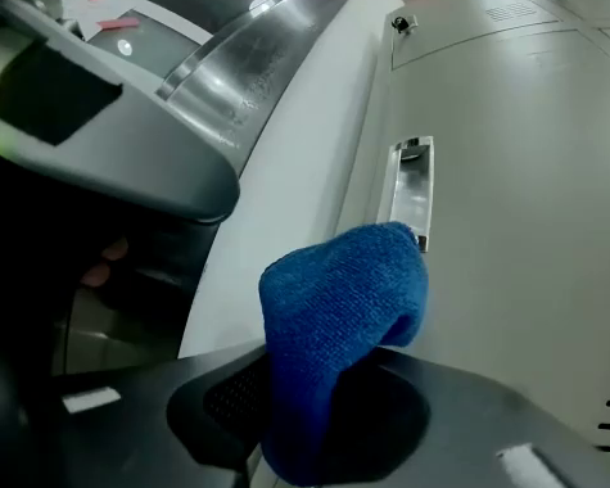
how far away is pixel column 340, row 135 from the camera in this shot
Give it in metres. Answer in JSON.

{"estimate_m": 0.258}

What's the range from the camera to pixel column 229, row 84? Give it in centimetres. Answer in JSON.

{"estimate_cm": 12.9}

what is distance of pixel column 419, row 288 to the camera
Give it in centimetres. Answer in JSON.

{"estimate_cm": 6.7}

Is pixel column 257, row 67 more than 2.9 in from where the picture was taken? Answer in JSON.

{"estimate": true}

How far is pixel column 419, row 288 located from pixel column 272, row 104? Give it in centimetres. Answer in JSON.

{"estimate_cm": 18.7}

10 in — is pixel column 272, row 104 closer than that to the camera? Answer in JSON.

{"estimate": true}

